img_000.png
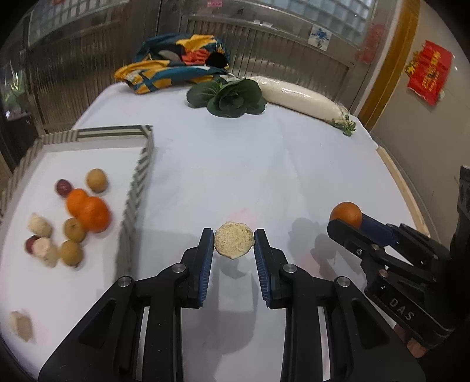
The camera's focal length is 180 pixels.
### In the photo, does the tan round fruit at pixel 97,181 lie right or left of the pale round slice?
Left

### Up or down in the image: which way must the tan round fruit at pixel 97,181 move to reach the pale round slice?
Down

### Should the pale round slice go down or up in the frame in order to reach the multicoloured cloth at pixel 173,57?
Up

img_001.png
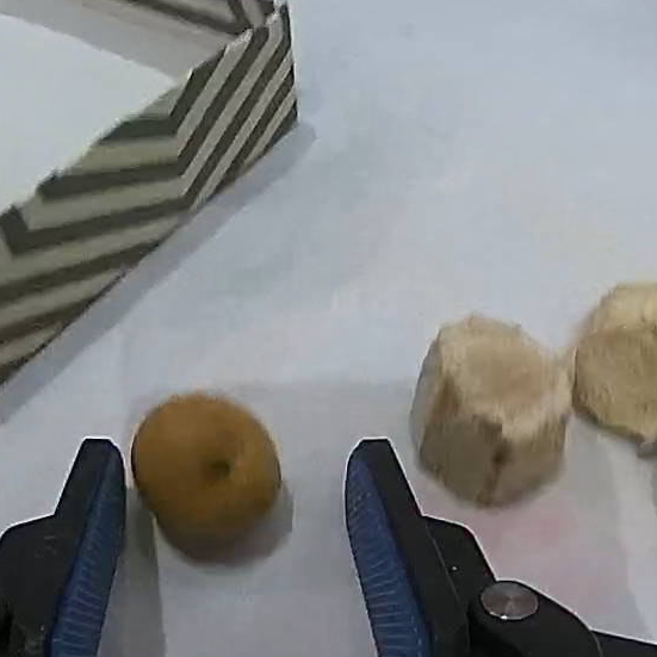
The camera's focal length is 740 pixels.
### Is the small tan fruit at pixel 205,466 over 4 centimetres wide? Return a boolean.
False

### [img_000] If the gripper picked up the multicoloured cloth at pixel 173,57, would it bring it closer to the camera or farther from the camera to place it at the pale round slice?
Closer

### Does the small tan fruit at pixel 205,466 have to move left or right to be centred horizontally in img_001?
Right

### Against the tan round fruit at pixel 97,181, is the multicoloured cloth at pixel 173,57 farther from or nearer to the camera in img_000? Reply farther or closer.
Farther

